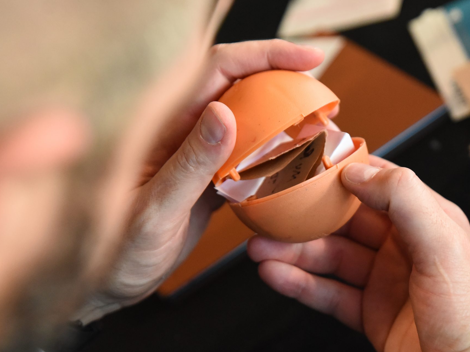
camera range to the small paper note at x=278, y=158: 33.0 centimetres
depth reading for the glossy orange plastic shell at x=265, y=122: 31.8 centimetres
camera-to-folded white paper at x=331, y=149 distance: 34.4 centimetres
